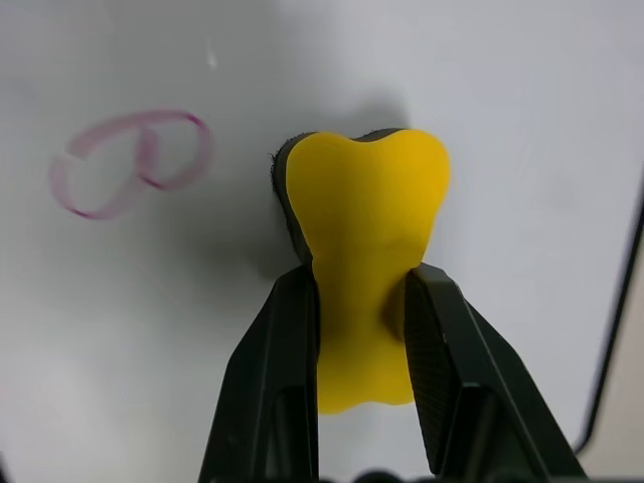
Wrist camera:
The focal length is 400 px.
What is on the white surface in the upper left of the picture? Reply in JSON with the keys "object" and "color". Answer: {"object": "looped marker drawing", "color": "pinkish purple"}
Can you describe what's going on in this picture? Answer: A black two-fingered gripper is holding a yellow eraser with a dark underside against a whitish, whiteboard-like surface. A pinkish-purple looped mark is drawn on the surface to the left of the eraser. A dark edge runs along the right side of the view.
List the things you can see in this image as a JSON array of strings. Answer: ["yellow eraser", "black gripper fingers", "pinkish-purple looped drawing", "whitish board-like surface", "dark edge on the right"]
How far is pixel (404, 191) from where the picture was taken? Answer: 3.3 in
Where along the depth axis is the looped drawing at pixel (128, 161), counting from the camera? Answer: 3.6 in
